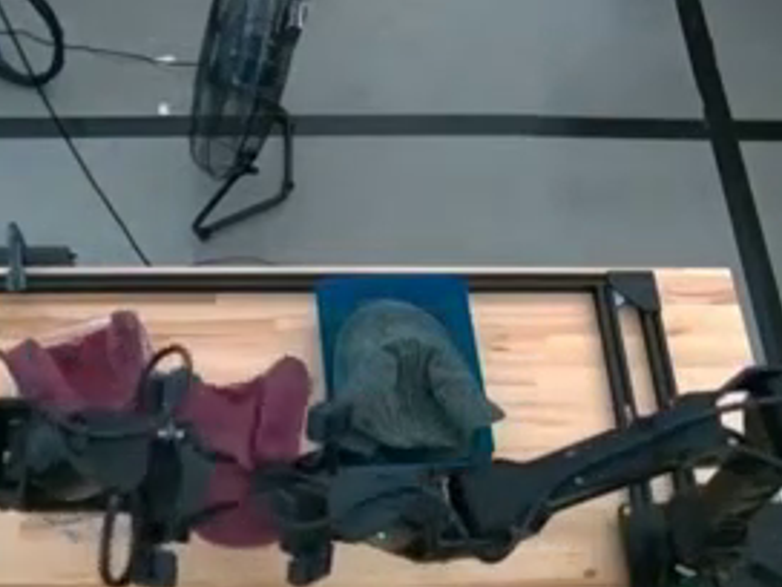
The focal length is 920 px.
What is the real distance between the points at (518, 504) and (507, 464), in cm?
3.6
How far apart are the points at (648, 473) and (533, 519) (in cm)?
10.1
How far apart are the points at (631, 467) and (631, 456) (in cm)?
0.9
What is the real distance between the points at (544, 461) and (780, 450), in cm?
17.0
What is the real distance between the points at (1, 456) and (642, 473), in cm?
48.8
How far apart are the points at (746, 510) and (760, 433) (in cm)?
14.3
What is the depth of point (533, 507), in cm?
74.6
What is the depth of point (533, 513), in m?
0.752
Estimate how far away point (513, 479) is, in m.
0.760
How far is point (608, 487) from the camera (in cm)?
72.2
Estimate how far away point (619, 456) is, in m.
0.707
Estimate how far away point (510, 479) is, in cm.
76.2
